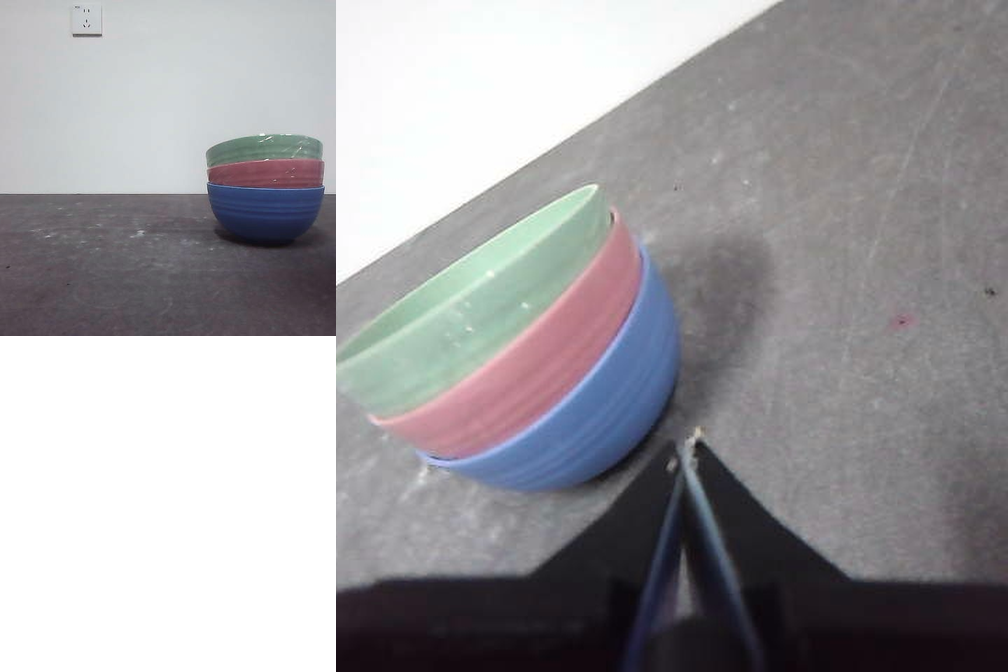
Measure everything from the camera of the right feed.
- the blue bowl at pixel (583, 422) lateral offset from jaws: Left 4 cm.
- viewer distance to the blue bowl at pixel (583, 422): 26 cm.
